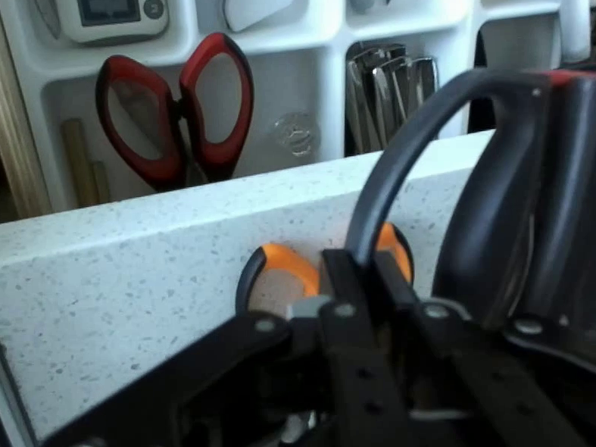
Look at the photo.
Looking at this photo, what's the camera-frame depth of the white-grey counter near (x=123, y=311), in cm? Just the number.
24.2

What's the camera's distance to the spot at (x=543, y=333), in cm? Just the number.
12.1

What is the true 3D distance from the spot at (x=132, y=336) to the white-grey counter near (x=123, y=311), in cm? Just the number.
1.4

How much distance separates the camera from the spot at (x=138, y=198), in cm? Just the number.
25.8

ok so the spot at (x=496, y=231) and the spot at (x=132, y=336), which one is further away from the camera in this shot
spot at (x=132, y=336)

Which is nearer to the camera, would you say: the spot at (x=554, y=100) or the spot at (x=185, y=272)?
spot at (x=554, y=100)

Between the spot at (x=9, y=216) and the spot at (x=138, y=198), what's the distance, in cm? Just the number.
9.4

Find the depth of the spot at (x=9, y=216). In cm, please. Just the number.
29.7

